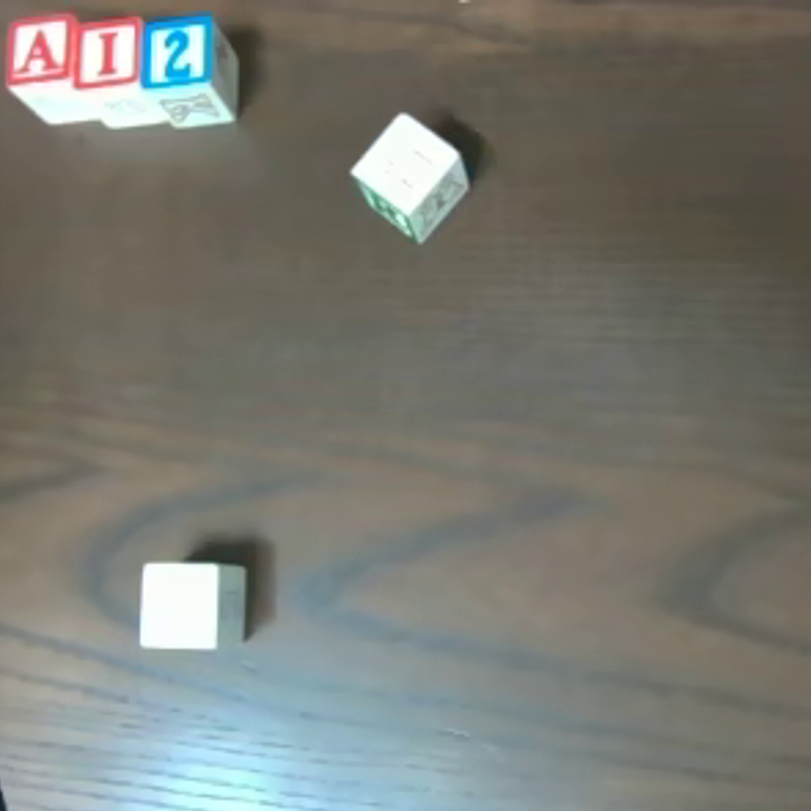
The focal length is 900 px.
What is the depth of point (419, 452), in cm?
34.3
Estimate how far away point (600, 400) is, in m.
0.33
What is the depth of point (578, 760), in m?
0.32
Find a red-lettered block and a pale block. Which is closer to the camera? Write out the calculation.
Red-lettered block: at (42, 39), depth ≈ 36.0 cm
Pale block: at (191, 592), depth ≈ 32.0 cm
Comparison: 32.0 < 36.0
Answer: pale block
